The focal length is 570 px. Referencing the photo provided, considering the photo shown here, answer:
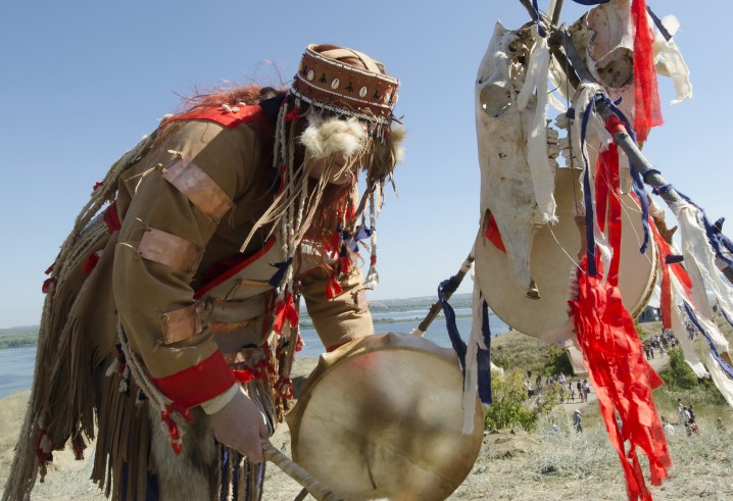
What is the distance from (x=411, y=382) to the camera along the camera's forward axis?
2.04 meters

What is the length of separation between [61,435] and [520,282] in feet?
5.78

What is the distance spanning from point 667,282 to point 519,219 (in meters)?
0.44

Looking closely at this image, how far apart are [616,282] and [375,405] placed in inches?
37.4

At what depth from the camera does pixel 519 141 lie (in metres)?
1.62

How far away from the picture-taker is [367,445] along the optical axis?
6.78 ft

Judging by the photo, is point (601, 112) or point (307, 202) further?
point (307, 202)

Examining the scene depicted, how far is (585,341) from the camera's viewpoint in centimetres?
146

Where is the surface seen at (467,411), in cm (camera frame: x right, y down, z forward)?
(32, 51, 178)

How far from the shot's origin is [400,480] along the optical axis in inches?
81.2

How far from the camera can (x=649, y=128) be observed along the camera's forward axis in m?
1.60

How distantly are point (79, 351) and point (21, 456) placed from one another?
1.58 ft

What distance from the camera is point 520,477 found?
3.87 metres

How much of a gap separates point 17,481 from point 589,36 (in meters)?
2.47

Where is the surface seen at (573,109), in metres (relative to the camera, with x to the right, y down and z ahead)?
(0.56, -0.38, 1.55)

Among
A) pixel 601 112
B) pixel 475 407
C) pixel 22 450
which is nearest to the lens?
pixel 601 112

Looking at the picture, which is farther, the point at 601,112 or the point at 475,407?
the point at 475,407

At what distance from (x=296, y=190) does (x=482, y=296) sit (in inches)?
27.7

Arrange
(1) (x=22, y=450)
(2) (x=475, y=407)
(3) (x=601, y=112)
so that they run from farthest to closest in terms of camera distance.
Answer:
(1) (x=22, y=450) → (2) (x=475, y=407) → (3) (x=601, y=112)

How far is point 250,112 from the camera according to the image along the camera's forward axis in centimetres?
198

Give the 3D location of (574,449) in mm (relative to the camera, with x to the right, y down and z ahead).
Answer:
(1635, 1570, 4421)

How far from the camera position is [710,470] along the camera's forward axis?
3.62 metres
